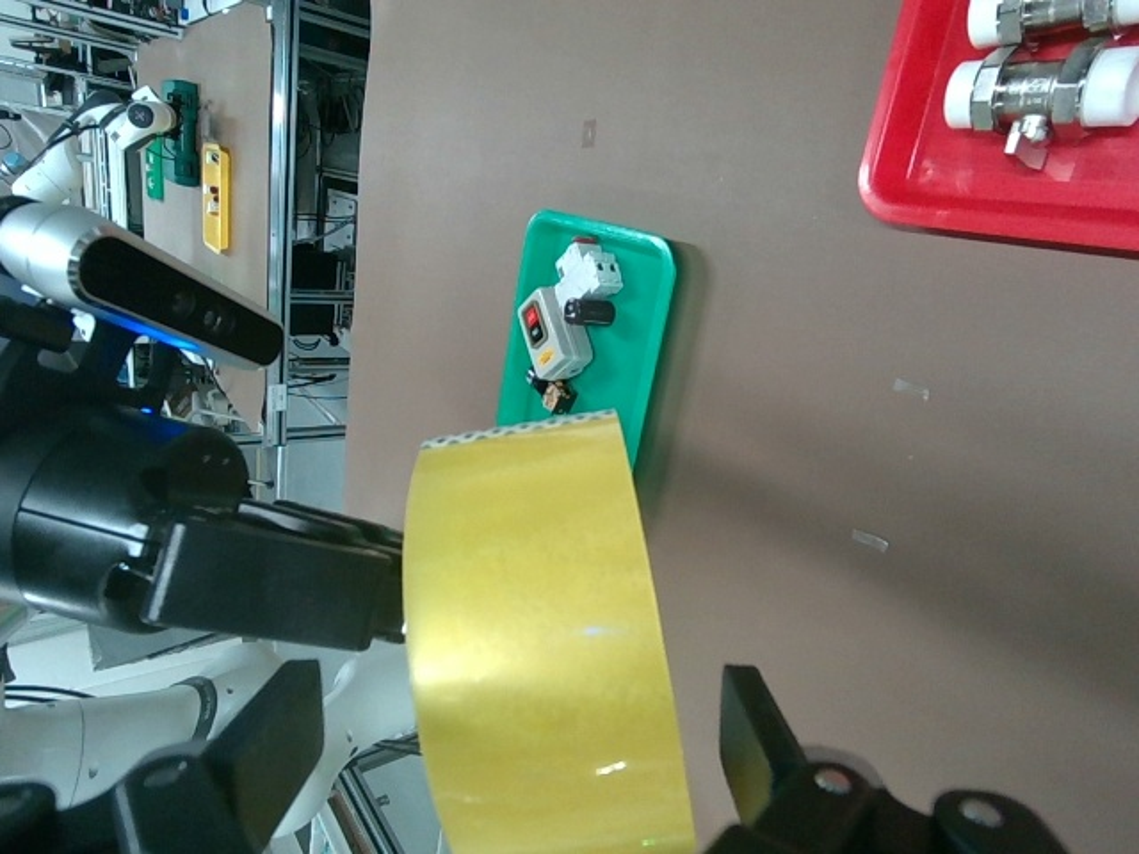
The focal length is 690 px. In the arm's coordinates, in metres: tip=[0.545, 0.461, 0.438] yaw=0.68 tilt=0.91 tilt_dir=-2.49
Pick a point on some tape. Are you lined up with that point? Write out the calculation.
Tape: pixel (536, 641)
Where the gripper would land if lowered vertically: (1102, 474)
Offset right in the image ≈ 0.023 m (as if seen from straight overhead; perspective puts the point's pixel left of the landing spot)
Offset up in the image ≈ 0.020 m (as if seen from straight overhead; perspective puts the point's pixel below the landing spot)
Image right, in the arm's axes = (cos(yaw), sin(yaw)) = (cos(0.68), sin(0.68)) = (0.778, 0.629)
Image up, in the arm's axes = (-sin(yaw), cos(yaw)) = (-0.629, 0.778)
Move = offset right × image right + offset up × image up = 0.023 × (0.778, 0.629) + 0.020 × (-0.629, 0.778) = (0.005, 0.030) m
Goal = tip + move = (0.545, 0.461) + (0.005, 0.030) = (0.550, 0.491) m
Distance to move = √(0.005² + 0.030²) = 0.030 m
Lined up (within 0.02 m)? 0.030 ≥ 0.02, so no
